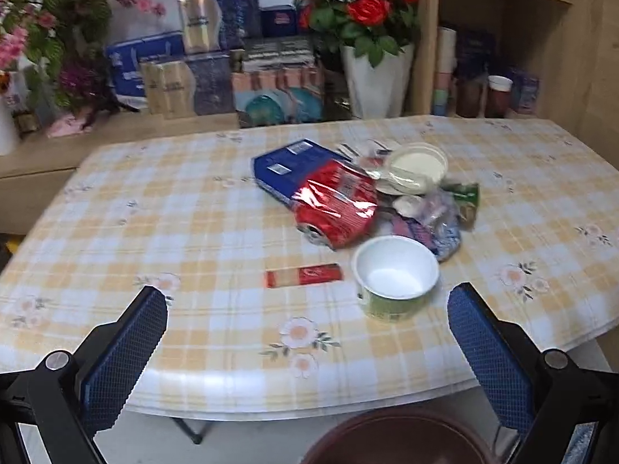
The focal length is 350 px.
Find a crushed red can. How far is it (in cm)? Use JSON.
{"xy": [336, 202], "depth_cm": 43.0}
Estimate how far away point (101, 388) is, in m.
0.063
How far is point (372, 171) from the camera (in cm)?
46.6
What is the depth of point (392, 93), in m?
0.773
